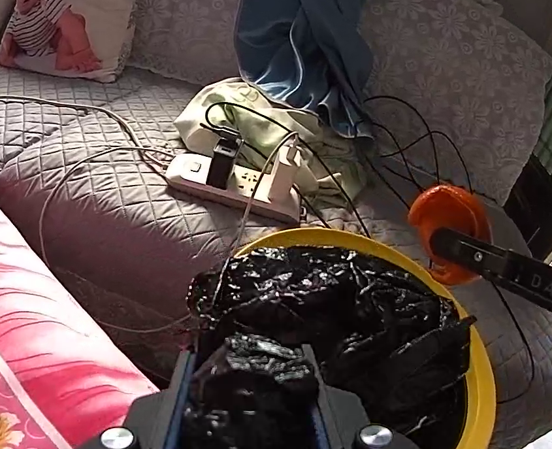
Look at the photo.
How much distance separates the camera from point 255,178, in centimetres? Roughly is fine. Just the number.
60
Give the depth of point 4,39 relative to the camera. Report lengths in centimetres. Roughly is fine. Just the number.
80
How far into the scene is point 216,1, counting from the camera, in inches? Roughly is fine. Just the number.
35
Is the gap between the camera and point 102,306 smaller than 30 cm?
no
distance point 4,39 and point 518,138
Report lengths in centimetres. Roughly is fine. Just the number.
135
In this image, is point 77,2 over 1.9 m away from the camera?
no
